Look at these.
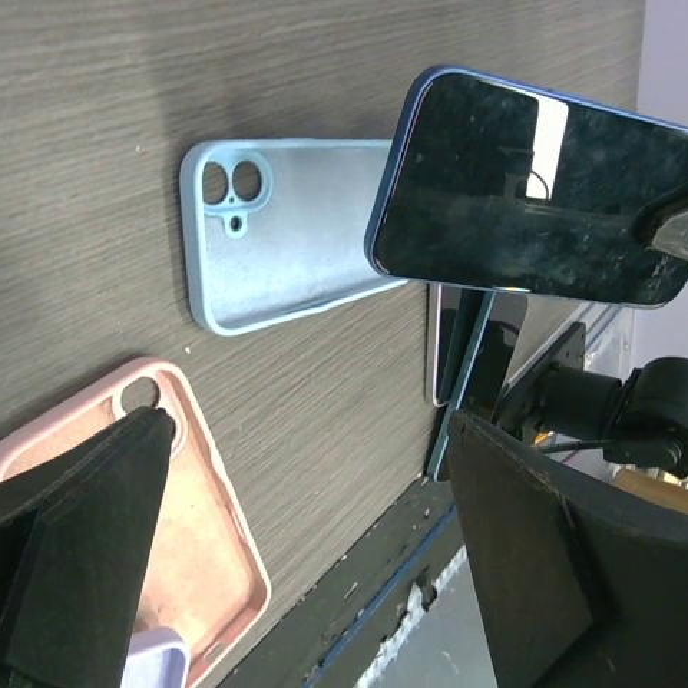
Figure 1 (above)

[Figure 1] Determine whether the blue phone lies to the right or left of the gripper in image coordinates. right
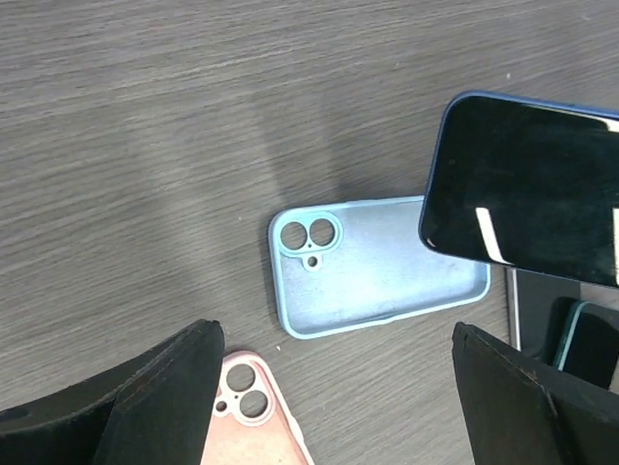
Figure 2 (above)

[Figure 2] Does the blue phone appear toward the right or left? right
